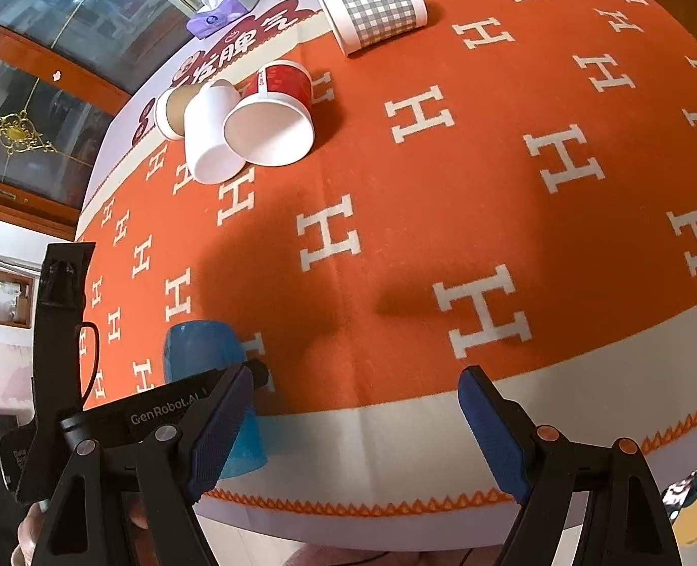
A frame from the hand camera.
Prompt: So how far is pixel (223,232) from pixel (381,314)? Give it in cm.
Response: 16.8 cm.

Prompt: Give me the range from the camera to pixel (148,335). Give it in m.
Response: 0.297 m.

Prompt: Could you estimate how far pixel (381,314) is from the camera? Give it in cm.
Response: 19.1 cm.

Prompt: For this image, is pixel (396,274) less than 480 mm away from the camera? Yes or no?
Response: Yes.

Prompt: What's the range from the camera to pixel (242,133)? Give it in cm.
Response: 21.5 cm.

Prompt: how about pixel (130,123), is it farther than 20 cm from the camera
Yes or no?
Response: Yes.

